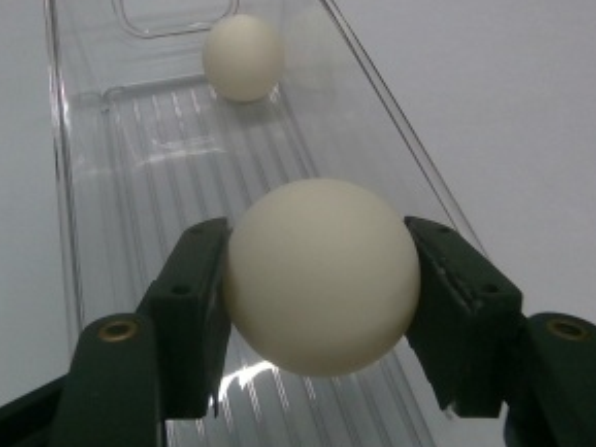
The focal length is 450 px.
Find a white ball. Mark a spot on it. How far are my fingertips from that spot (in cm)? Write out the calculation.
Where the fingertips would meet: pixel (313, 252), depth ≈ 11.2 cm
White ball: pixel (328, 322), depth ≈ 7.9 cm
Ahead = object depth - fingertip depth = 7.9 - 11.2 = -3.3 cm
Right of the fingertips ≈ 0.0 cm
Down from the fingertips ≈ 1.0 cm
Total distance = √(ahead² + right² + down²) = √((-3.3)² + 0.0² + 1.0²) = 3.4 cm
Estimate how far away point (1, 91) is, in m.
0.230
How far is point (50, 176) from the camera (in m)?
0.205
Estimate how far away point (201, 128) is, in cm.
22.0
